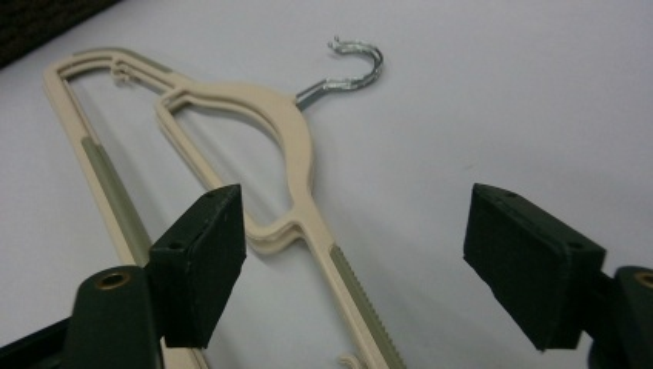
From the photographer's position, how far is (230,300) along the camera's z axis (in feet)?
0.53

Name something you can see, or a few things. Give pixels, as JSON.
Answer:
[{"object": "cream hanger", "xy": [285, 145]}]

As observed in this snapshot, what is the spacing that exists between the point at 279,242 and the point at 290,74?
14.0 centimetres

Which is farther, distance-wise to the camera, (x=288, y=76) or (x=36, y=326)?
(x=288, y=76)

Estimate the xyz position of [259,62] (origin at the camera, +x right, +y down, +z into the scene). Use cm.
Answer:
(-5.4, -9.9, 27.0)

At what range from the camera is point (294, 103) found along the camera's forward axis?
0.22m

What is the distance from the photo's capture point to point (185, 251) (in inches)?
2.56

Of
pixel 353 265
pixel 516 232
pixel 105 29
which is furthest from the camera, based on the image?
pixel 105 29

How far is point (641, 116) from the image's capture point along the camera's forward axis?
0.599 feet

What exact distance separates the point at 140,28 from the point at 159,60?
0.247 feet

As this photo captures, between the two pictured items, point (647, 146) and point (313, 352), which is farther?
point (647, 146)

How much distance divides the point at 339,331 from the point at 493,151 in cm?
12.7

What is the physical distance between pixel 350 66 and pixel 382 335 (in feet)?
0.61

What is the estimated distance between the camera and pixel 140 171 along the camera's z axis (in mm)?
220

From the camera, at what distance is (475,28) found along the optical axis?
25.1 centimetres

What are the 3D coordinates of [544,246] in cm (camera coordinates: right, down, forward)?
(4.6, 1.3, 7.0)

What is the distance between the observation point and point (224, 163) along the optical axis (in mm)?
212

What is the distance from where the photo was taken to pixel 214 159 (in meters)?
0.22
